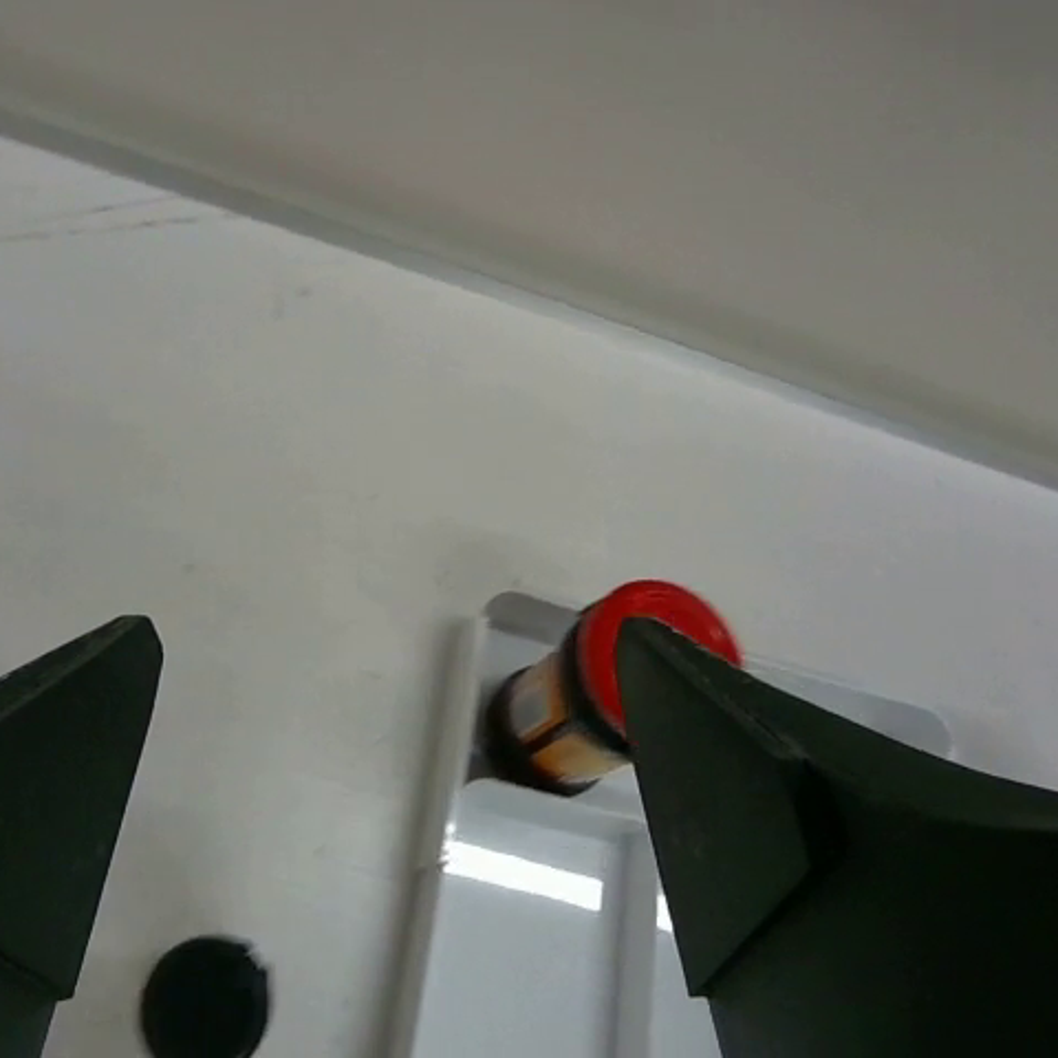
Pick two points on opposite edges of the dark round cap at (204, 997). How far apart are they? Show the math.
True size: about 3.9 cm
Opposite edges: (142, 997), (267, 997)
Size in the image = 267 - 142 = 125 px
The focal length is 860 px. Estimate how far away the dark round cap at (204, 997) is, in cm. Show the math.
Distance = focal length * true size / size in the image = 860 * 3.9 / 125 = 26.8 cm
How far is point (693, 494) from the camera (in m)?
0.54
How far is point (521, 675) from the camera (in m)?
0.38
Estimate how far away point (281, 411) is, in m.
0.49
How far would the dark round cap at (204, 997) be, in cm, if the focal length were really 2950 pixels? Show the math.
Distance = focal length * true size / size in the image = 2950 * 3.9 / 125 = 92.0 cm
